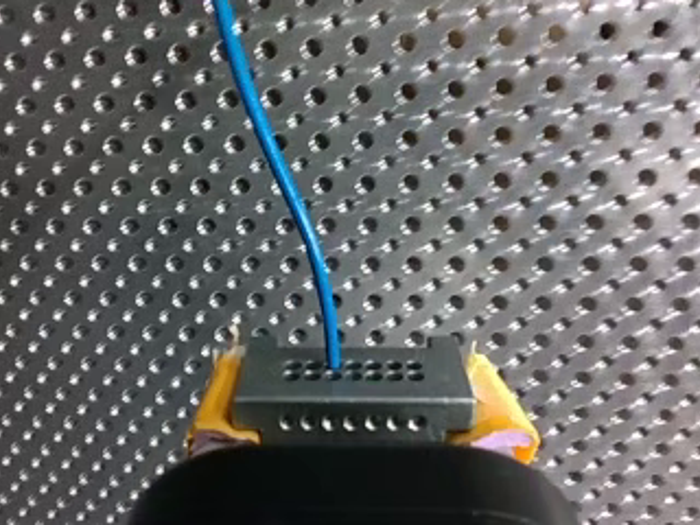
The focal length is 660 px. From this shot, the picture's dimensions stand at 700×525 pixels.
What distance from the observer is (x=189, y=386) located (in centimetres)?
35.8

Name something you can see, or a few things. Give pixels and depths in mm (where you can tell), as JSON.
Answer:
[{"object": "grey connector", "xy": [353, 388], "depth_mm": 115}, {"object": "thin blue cable", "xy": [287, 187]}]

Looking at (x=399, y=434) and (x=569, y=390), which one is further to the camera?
(x=569, y=390)

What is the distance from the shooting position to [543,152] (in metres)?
0.287

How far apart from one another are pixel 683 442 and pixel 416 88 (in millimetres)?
218

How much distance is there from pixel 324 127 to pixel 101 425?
0.221m

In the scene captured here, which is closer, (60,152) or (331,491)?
(331,491)

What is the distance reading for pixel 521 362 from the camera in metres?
0.326

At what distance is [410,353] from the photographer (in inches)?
4.94

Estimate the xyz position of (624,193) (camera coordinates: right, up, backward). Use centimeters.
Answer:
(11.9, 3.0, -28.8)

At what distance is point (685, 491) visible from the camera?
0.337 m

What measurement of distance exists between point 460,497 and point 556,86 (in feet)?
0.786

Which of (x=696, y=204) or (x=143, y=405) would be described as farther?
(x=143, y=405)

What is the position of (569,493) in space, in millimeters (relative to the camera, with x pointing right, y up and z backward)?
(116, -122, -347)

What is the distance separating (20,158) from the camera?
0.323m

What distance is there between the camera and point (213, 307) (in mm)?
338

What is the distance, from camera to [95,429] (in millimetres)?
379

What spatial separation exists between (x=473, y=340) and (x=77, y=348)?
0.213 m
